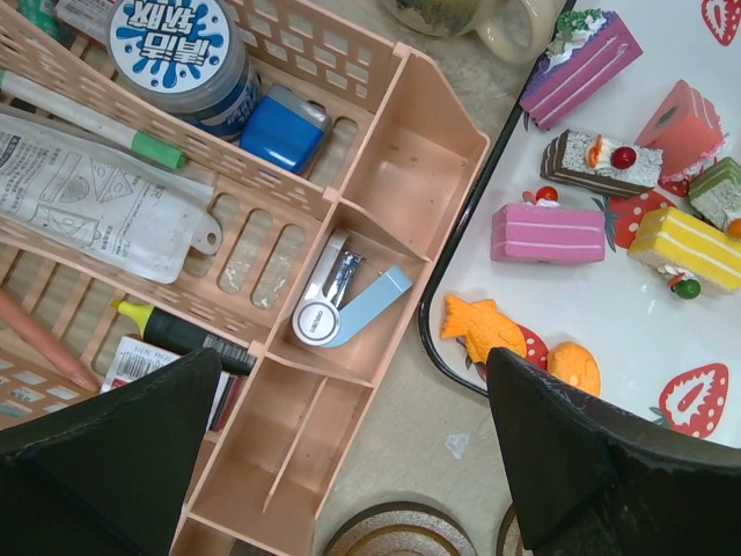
**Estimate where the pink cake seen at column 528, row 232 is relative to the camera in 3D, returning x, y, z in inches with axes x right, y down, z forward.**
(3.7, -1.2, 11.0)

**pos of the orange fish sweet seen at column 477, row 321 relative to cam, x right, y down, z forward, in inches**
(2.5, 1.0, 11.2)

